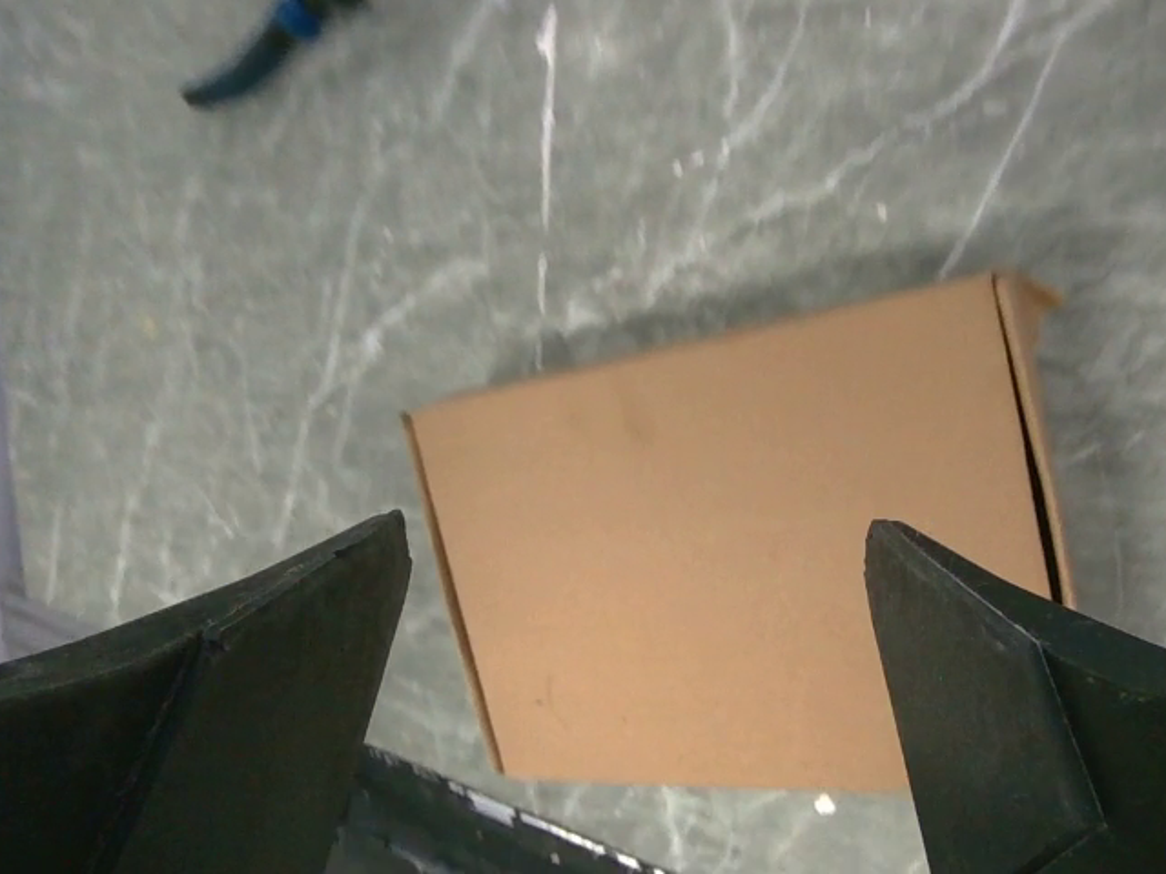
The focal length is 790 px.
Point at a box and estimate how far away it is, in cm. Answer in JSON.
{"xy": [656, 487], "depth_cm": 31.3}
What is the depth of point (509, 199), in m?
0.393
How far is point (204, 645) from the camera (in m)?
0.085
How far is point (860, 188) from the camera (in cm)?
32.2
